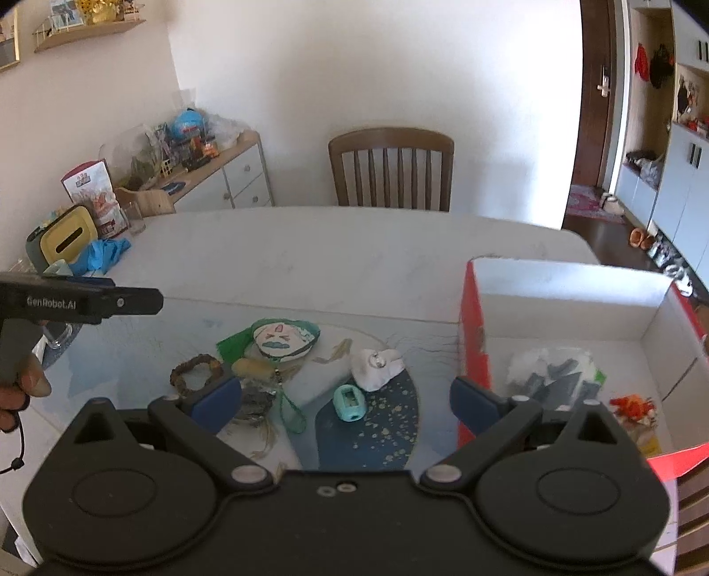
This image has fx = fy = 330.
| pixel (298, 395) vs pixel (590, 209) farther | pixel (590, 209) |
| Euclidean distance pixel (298, 395) to pixel (590, 209) | 279.3 cm |
| distance from camera to pixel (491, 48) | 80.4 cm |
| pixel (263, 71) distance from viewpoint | 102.6 cm |
| nearer the camera, pixel (496, 143) or pixel (508, 301) | pixel (508, 301) |
| pixel (174, 361) depth | 39.3 cm |
